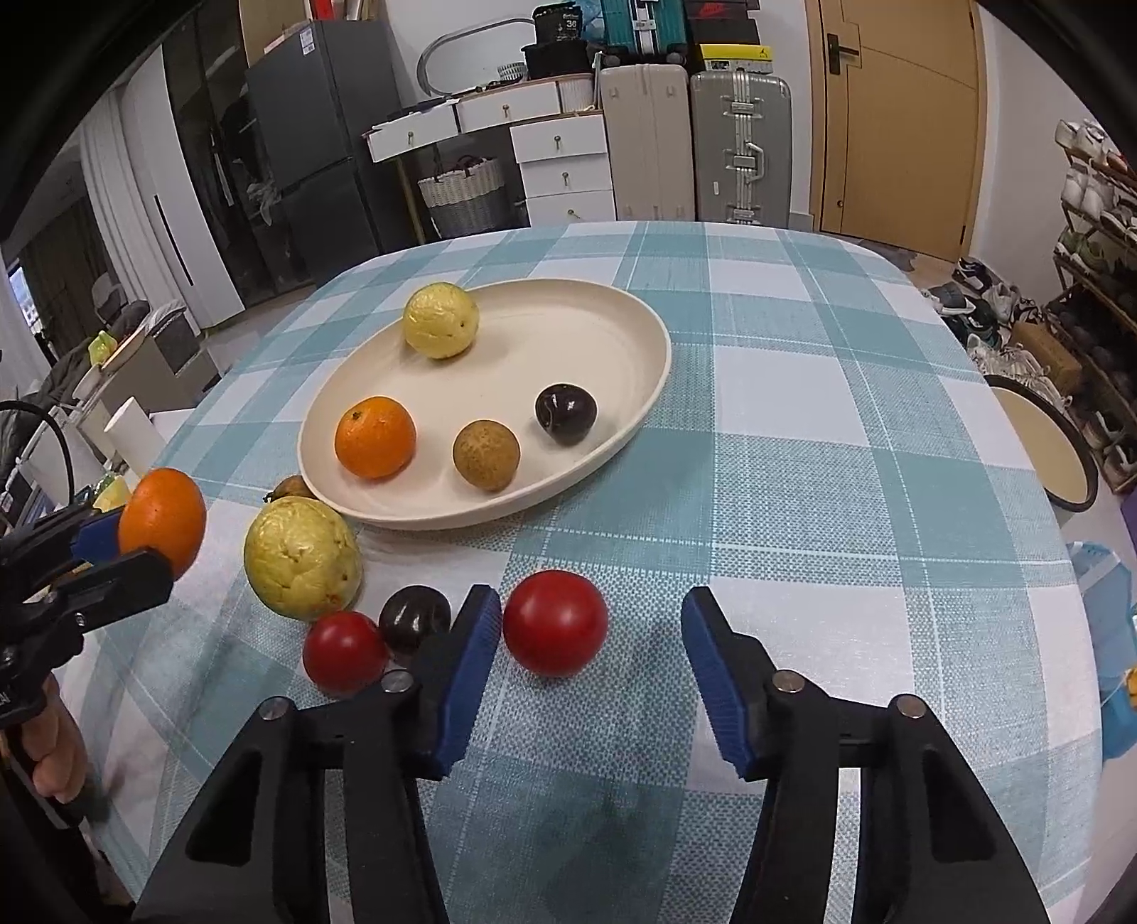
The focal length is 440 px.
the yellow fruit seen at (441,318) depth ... 0.214 meters
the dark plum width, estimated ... 0.025 meters
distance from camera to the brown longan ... 0.154 meters
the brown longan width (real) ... 0.026 meters
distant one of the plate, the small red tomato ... the plate
